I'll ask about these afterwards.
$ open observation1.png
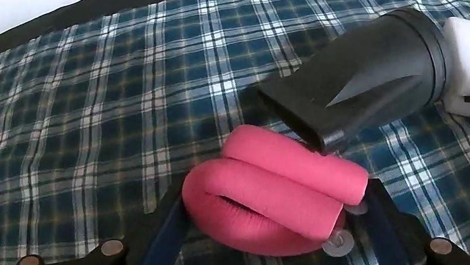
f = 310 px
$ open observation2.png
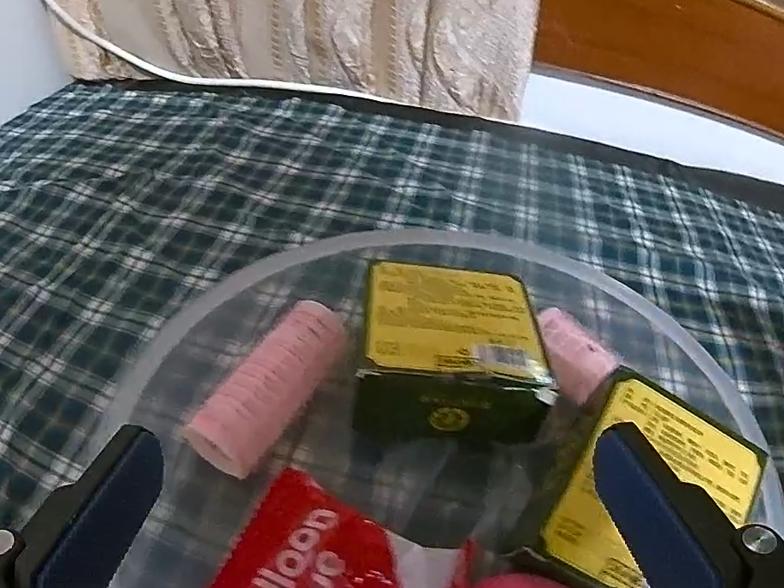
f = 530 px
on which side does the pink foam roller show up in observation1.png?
right
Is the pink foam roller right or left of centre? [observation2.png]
left
